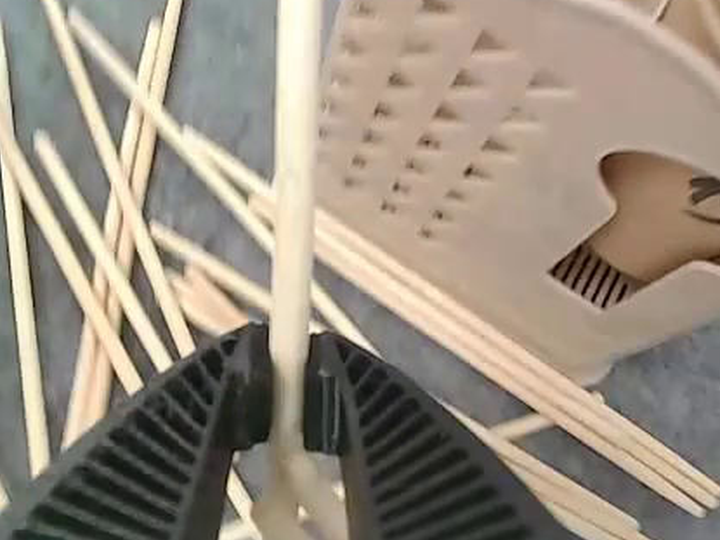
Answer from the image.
Can you tell how far pixel 203,488 is from the camera? Reply in plain English.
Answer: It's roughly 0.099 m from the lens.
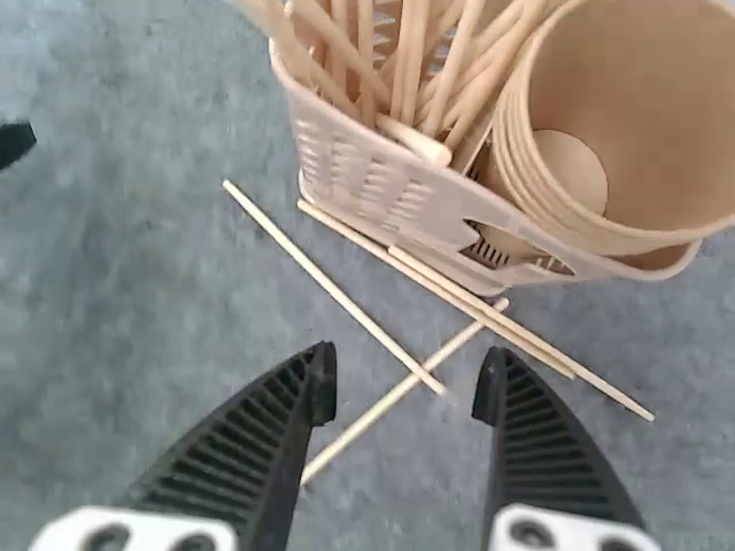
Can you tell how far the beige slotted basket located at 379,184 is from the camera? Reply in plain English.
Answer: It's roughly 0.205 m from the lens.
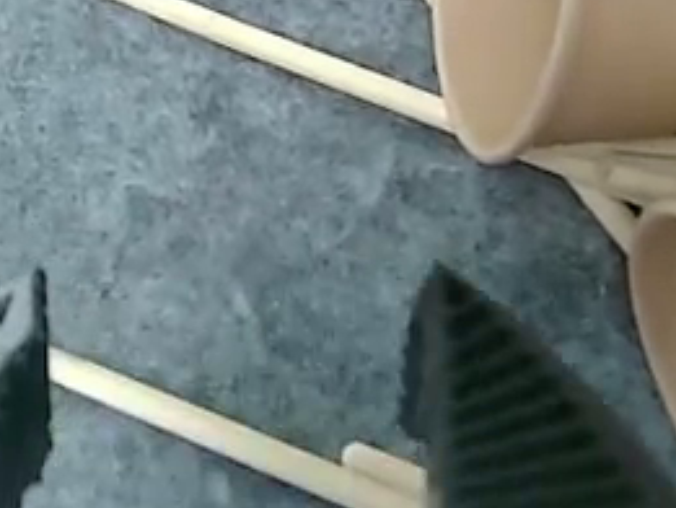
Can you tell how far pixel 203,428 is from the camera? Reply in plain English.
Answer: It's roughly 0.198 m from the lens.
